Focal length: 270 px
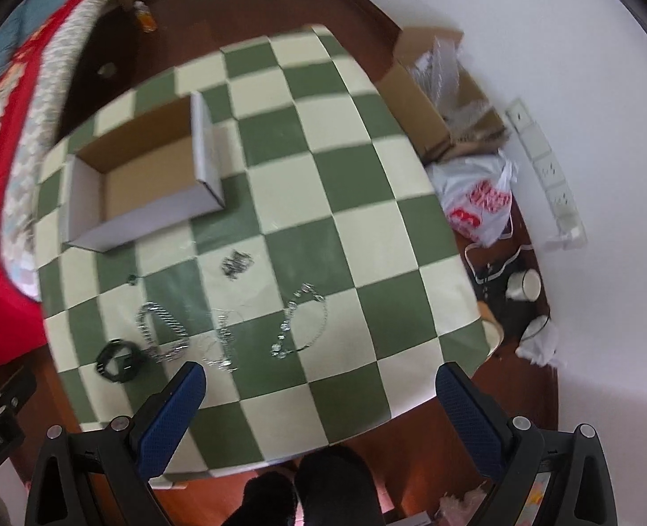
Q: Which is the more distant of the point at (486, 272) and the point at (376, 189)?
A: The point at (486, 272).
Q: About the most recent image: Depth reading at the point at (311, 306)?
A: 277mm.
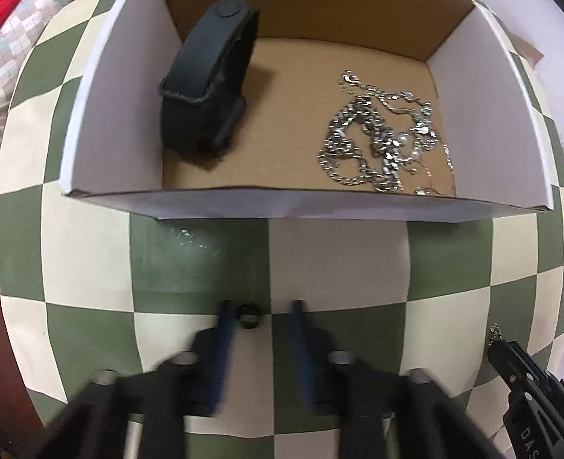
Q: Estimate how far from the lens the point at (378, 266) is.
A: 133mm.
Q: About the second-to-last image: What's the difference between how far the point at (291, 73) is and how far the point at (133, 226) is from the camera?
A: 78mm.
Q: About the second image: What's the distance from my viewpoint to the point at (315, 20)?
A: 118mm.
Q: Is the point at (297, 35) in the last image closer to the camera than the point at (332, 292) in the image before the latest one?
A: Yes.
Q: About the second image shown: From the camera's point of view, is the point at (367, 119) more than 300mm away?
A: No.
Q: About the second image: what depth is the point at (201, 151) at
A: 120mm.
